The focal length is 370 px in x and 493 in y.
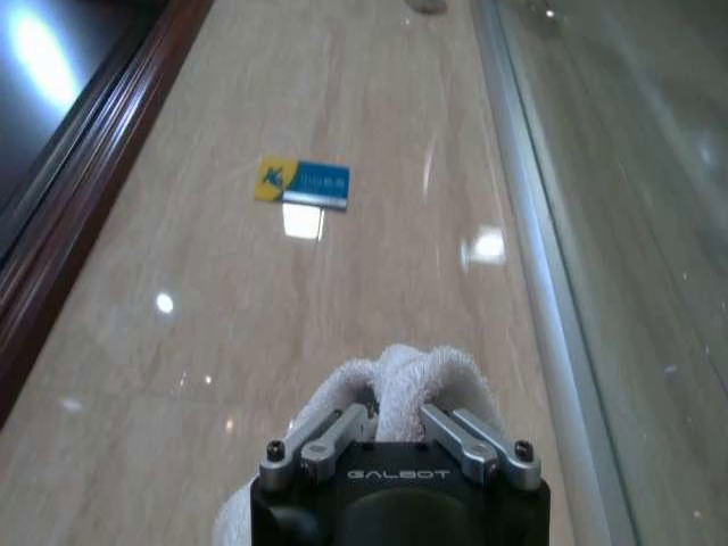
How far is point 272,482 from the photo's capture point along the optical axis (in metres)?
0.12
